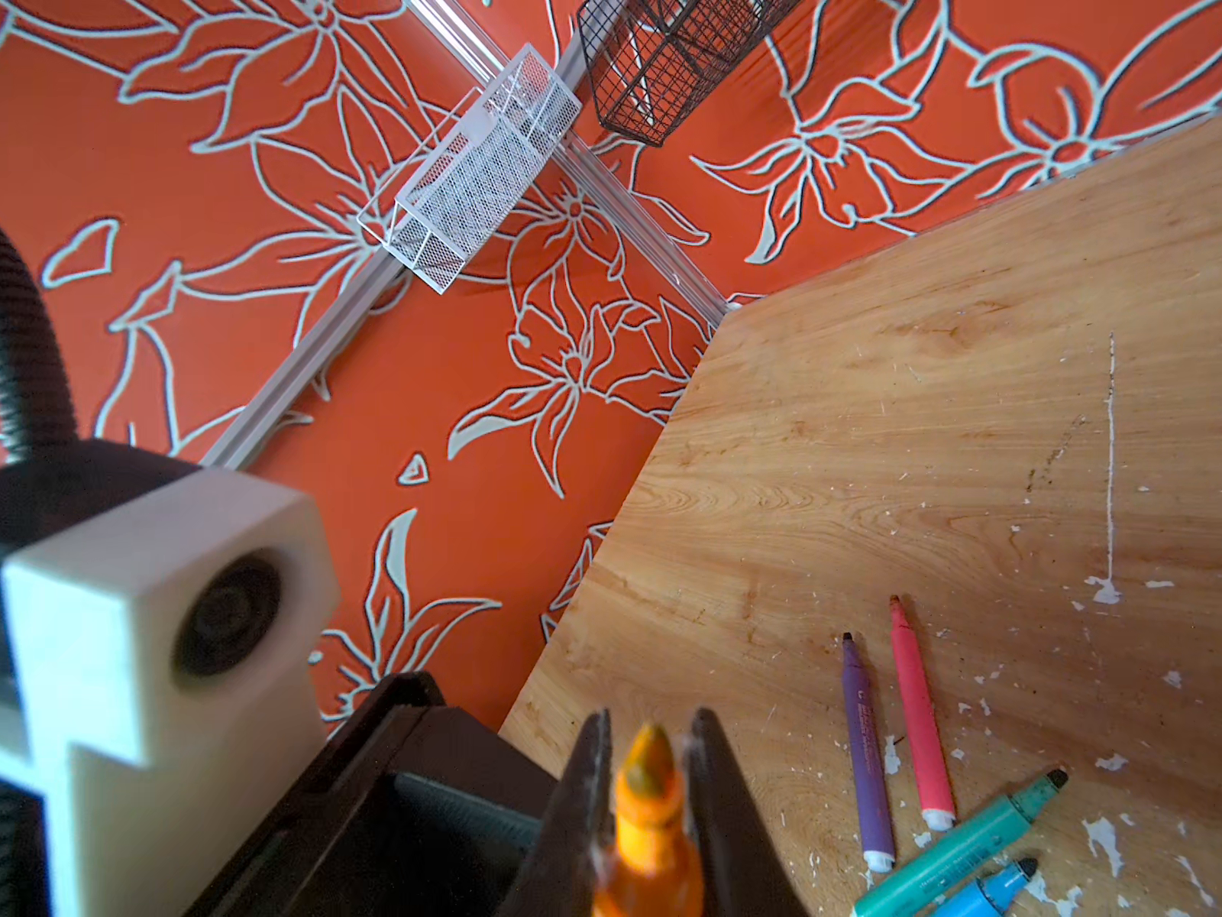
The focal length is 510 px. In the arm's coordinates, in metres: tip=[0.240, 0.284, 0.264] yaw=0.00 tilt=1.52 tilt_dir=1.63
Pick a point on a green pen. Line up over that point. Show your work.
Green pen: pixel (1001, 823)
Where the gripper would land: (645, 737)
Gap right in the picture ≈ -0.013 m (as if seen from straight overhead; perspective puts the point's pixel right of the landing spot)
Gap up in the picture ≈ 0.061 m (as if seen from straight overhead; perspective puts the point's pixel below the landing spot)
Picture right, in the arm's axes = (cos(yaw), sin(yaw)) = (cos(0.00), sin(0.00)) = (1.000, 0.000)
Picture up, in the arm's axes = (-sin(yaw), cos(yaw)) = (0.000, 1.000)
Move = gap right * picture right + gap up * picture up = -0.013 * (1.000, 0.000) + 0.061 * (0.000, 1.000) = (-0.013, 0.061) m
Target = tip + move = (0.240, 0.284) + (-0.013, 0.061) = (0.227, 0.345) m
Length of the move = sqrt((-0.013)^2 + 0.061^2) = 0.062 m
Lined up already (within 0.02 m)? 0.062 >= 0.02, so no
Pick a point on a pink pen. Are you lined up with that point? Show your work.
Pink pen: pixel (930, 772)
Where the gripper would land: (645, 737)
Gap right in the picture ≈ -0.034 m (as if seen from straight overhead; perspective puts the point's pixel right of the landing spot)
Gap up in the picture ≈ 0.091 m (as if seen from straight overhead; perspective puts the point's pixel below the landing spot)
Picture right, in the arm's axes = (cos(yaw), sin(yaw)) = (cos(0.00), sin(0.00)) = (1.000, 0.000)
Picture up, in the arm's axes = (-sin(yaw), cos(yaw)) = (0.000, 1.000)
Move = gap right * picture right + gap up * picture up = -0.034 * (1.000, 0.000) + 0.091 * (0.000, 1.000) = (-0.034, 0.091) m
Target = tip + move = (0.240, 0.284) + (-0.034, 0.091) = (0.206, 0.375) m
Length of the move = sqrt((-0.034)^2 + 0.091^2) = 0.097 m
Lined up (within 0.02 m)? 0.097 >= 0.02, so no
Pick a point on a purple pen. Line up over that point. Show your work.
Purple pen: pixel (874, 816)
Where the gripper would land: (645, 737)
Gap right in the picture ≈ -0.072 m (as if seen from straight overhead; perspective puts the point's pixel right of the landing spot)
Gap up in the picture ≈ 0.084 m (as if seen from straight overhead; perspective puts the point's pixel below the landing spot)
Picture right, in the arm's axes = (cos(yaw), sin(yaw)) = (cos(0.00), sin(0.00)) = (1.000, 0.000)
Picture up, in the arm's axes = (-sin(yaw), cos(yaw)) = (0.000, 1.000)
Move = gap right * picture right + gap up * picture up = -0.072 * (1.000, 0.000) + 0.084 * (0.000, 1.000) = (-0.072, 0.084) m
Target = tip + move = (0.240, 0.284) + (-0.072, 0.084) = (0.168, 0.368) m
Length of the move = sqrt((-0.072)^2 + 0.084^2) = 0.111 m
Lined up already (within 0.02 m)? 0.111 >= 0.02, so no
